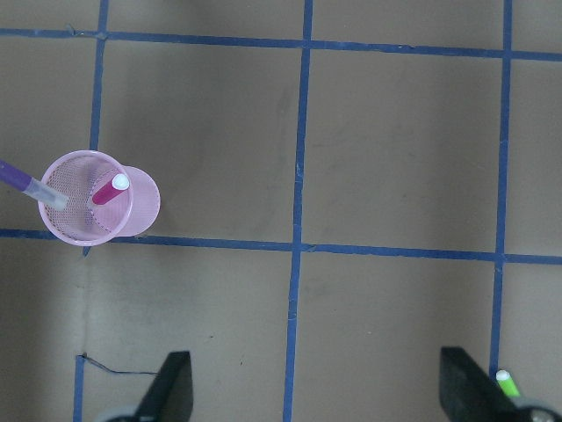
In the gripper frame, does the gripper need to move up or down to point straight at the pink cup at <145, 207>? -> In the gripper's frame, pointing straight at the pink cup at <145, 207> requires the gripper to move up.
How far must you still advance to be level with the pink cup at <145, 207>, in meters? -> Around 0.276 meters to go.
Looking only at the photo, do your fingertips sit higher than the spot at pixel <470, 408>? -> Yes.
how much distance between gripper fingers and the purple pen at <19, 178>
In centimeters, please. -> Around 28.8 centimeters to the purple pen at <19, 178>.
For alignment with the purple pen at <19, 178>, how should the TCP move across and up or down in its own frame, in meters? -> Shift 0.222 meters to the left and 0.065 meters up.
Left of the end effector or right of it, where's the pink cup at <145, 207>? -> From what I can see, left.
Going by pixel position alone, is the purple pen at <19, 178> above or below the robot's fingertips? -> The purple pen at <19, 178> appears above the robot's fingertips in the photo.
